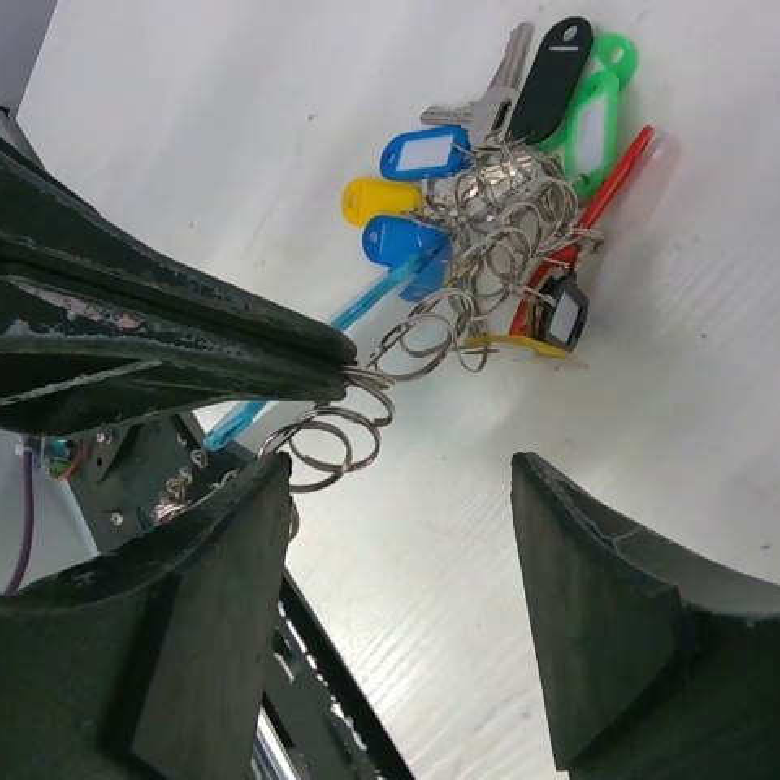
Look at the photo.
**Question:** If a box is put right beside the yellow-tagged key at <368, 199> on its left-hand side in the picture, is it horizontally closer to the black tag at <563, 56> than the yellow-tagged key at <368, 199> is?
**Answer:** no

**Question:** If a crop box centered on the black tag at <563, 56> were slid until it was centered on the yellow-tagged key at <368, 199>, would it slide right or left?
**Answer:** left

